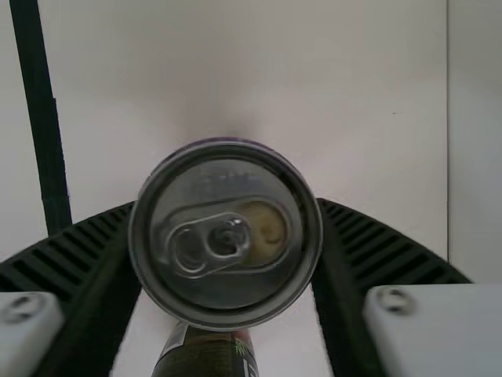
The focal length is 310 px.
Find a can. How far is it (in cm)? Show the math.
Position in the image: (225, 229)
Opposite edges: (186, 321), (264, 146)
Apparent size = sqrt((264 - 186)^2 + (321 - 146)^2) = 192 px
Actual size: about 5.4 cm
Depth = focal length * actual size / apparent size = 310 * 5.4 / 192 = 8.7 cm
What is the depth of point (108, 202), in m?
0.231
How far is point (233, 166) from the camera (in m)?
0.089
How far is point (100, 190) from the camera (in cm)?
23.0
